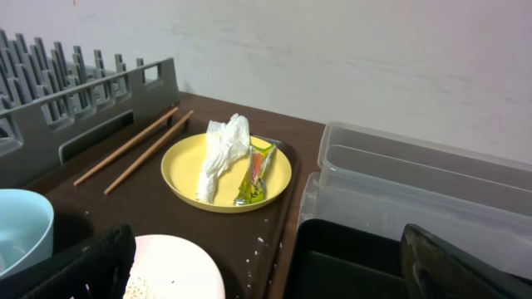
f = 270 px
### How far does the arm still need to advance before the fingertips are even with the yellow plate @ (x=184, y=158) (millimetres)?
Approximately 297 mm.

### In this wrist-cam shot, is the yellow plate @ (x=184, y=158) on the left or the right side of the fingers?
Left.

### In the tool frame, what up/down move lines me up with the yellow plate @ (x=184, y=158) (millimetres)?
114 mm down.

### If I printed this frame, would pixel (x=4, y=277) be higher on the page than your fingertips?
No.

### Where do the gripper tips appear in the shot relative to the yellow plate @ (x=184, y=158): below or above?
Below.

